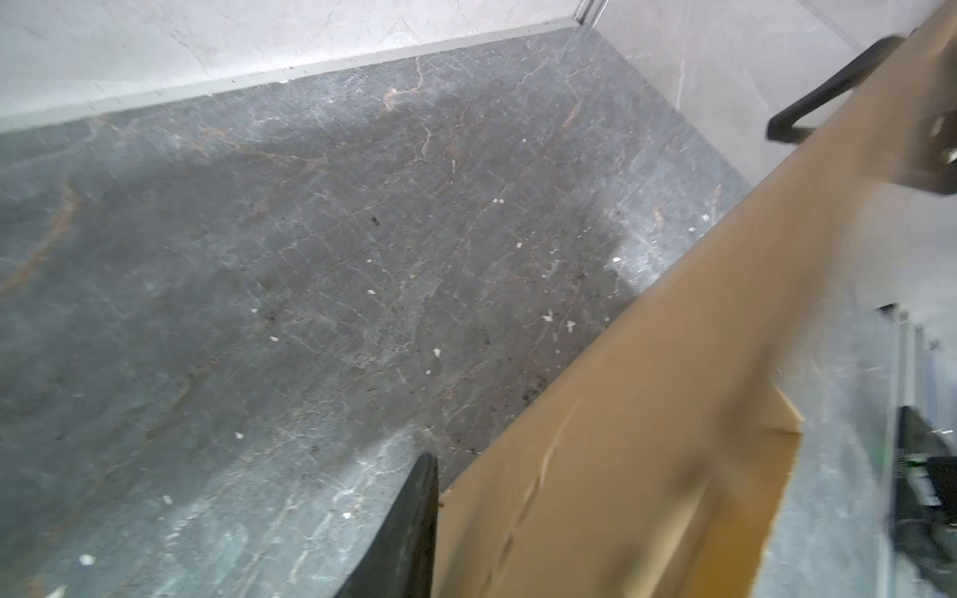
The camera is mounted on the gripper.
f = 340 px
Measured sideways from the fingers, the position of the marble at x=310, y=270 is 5.0in to the left.
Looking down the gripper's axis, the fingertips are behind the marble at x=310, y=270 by 6.9in.
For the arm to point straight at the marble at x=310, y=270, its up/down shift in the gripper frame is 0.8in down.
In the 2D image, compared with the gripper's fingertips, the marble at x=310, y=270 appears higher.
